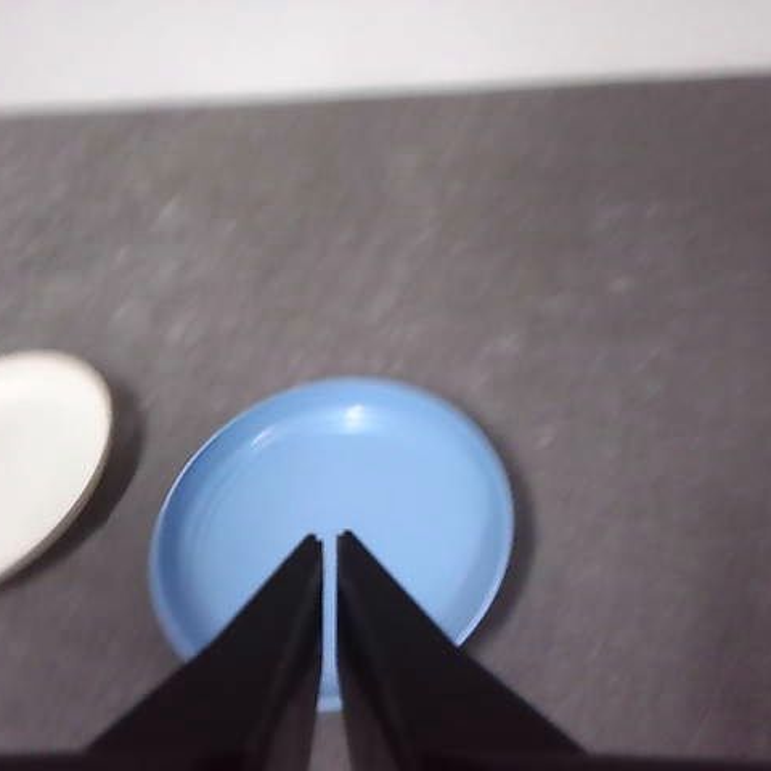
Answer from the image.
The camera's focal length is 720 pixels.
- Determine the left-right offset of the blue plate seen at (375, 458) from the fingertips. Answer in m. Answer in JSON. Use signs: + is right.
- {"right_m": 0.029}
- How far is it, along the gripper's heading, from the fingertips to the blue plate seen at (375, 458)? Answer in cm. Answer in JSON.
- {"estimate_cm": 28.8}
